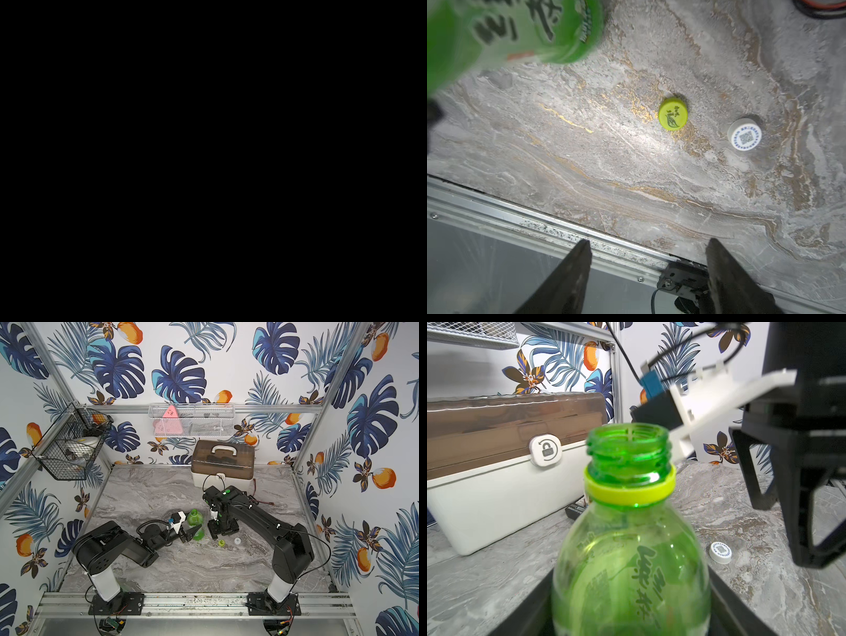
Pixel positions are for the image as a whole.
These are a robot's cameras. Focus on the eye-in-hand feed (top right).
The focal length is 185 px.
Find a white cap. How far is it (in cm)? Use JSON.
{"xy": [746, 137], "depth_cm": 18.9}
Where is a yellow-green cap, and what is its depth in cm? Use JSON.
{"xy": [673, 117], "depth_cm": 18.5}
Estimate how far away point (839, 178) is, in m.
0.22
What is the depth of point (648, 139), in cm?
21.2
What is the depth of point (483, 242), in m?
0.31
